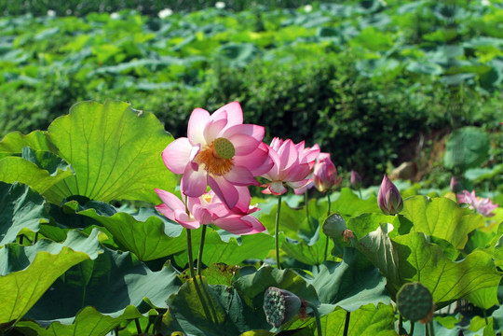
What does the large open lotus flower located at 219,154 measure across in m? Return JSON. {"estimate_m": 0.20}
Set the gripper width for the green stem located at 278,232: how wide is it in m? Return JSON. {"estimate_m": 0.01}
Give your best guess for how wide the lotus seed pod located at 414,301 is. (Unit: m) Return JSON. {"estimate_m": 0.07}
closest to cam between the pink lotus flower located at 210,212 and the sunlit lotus leaf located at 441,218? Return JSON. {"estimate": "pink lotus flower"}
